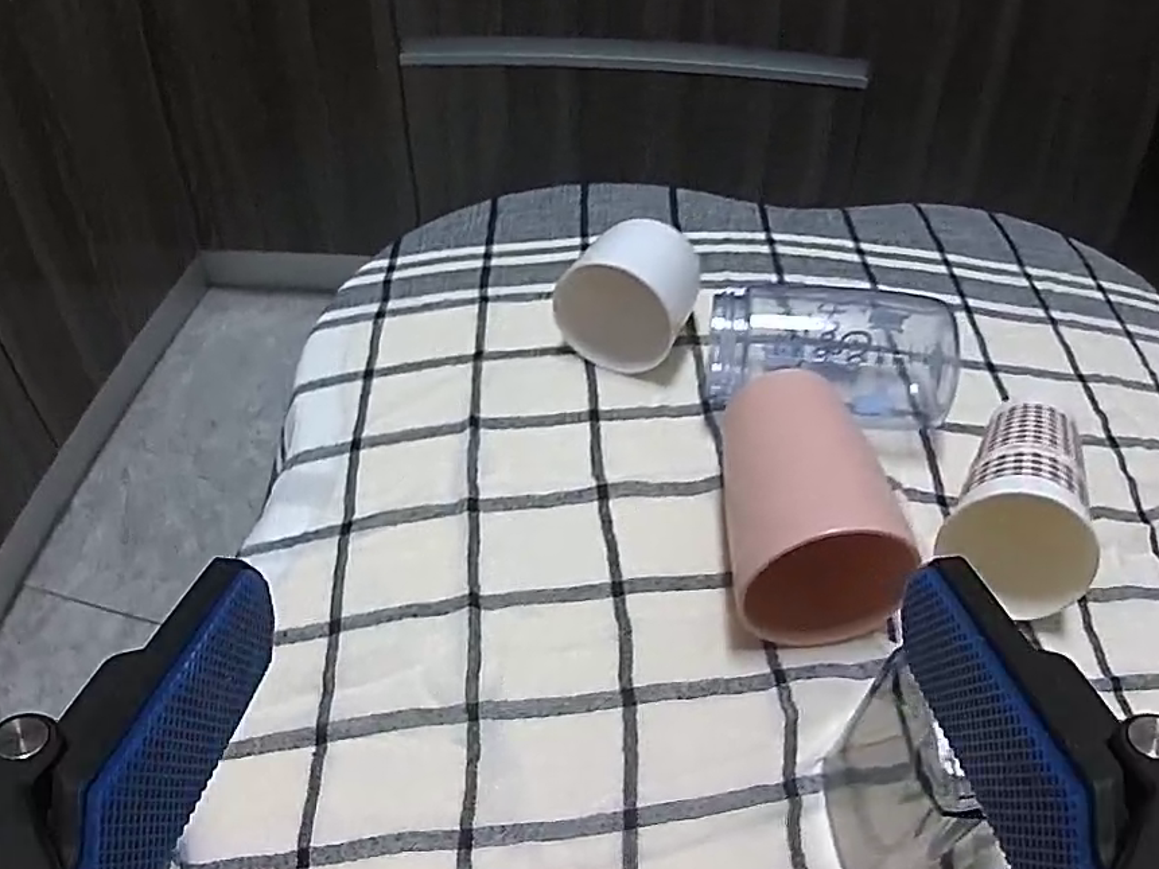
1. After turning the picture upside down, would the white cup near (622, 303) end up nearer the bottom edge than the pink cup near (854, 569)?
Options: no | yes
yes
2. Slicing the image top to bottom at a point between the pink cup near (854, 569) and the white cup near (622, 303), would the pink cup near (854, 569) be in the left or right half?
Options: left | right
right
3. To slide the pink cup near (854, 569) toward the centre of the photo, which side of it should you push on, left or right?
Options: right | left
right
